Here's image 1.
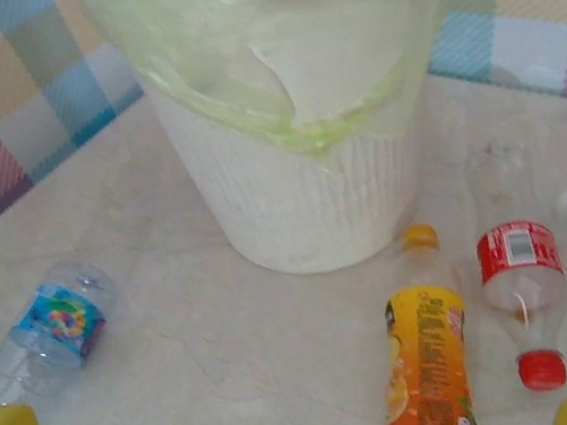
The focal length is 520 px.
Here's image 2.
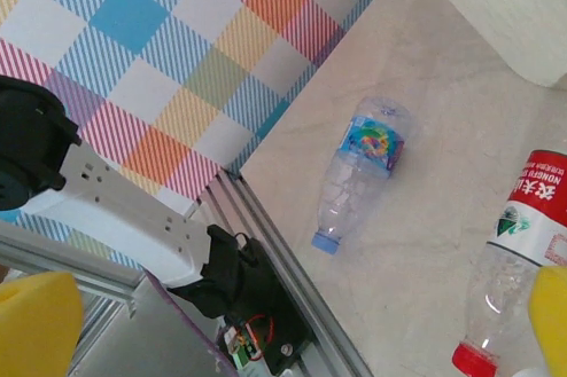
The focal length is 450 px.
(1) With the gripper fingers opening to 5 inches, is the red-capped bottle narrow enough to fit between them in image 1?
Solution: yep
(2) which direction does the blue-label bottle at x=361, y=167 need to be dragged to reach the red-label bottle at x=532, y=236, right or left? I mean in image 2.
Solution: right
